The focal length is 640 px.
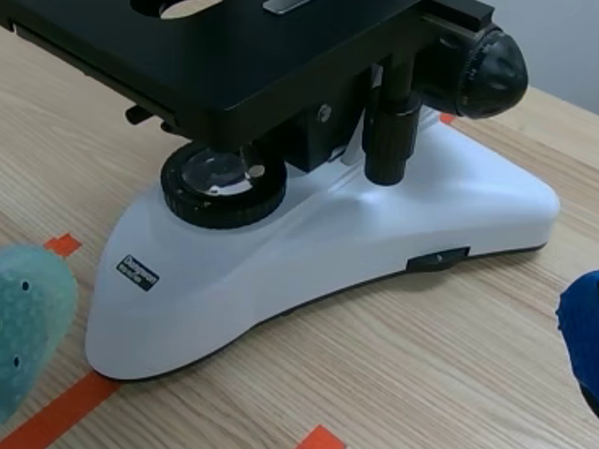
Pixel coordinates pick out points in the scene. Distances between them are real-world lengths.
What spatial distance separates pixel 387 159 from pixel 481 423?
0.153 m

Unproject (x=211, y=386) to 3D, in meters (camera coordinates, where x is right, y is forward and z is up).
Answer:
(-0.048, 0.348, -0.089)

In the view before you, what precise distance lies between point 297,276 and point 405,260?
0.244 ft

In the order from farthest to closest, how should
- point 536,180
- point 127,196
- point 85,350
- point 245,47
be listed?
point 127,196, point 536,180, point 85,350, point 245,47

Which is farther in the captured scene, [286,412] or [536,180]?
[536,180]

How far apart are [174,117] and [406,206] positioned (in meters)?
0.185

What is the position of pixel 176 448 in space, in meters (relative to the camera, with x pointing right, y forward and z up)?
(-0.063, 0.322, -0.114)

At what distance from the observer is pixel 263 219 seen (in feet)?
1.106

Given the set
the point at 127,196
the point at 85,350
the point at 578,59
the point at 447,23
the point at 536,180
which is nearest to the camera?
the point at 447,23

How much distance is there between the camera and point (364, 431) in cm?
32.8

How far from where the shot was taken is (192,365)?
35.8 centimetres

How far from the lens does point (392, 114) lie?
1.043 ft

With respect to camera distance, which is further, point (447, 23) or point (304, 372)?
point (304, 372)

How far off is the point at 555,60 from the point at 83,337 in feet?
4.078

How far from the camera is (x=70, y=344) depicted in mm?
368

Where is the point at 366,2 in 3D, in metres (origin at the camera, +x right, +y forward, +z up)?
(0.027, 0.264, 0.090)

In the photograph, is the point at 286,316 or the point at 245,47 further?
the point at 286,316

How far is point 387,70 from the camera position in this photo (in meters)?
0.296

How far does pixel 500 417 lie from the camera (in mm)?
334

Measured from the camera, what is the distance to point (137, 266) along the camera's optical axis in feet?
1.095

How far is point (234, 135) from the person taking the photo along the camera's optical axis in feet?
0.717

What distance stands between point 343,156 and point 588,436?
0.679ft
